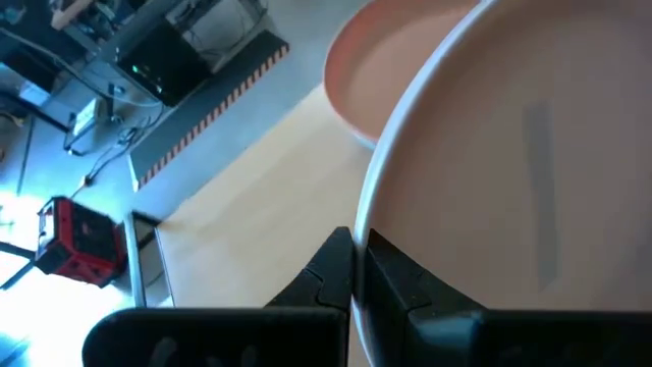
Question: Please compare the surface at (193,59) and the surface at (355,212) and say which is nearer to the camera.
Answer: The surface at (355,212).

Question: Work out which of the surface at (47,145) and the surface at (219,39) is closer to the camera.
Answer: The surface at (219,39).

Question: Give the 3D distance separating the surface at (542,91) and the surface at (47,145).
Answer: 450.4 centimeters.

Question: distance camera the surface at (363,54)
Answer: 28.3 centimeters.

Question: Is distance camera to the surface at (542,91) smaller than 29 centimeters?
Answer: Yes.

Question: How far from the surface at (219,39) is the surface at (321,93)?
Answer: 291.5 centimeters.

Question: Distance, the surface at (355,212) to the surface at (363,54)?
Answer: 13.9 centimeters.

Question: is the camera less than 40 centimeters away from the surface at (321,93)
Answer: Yes.

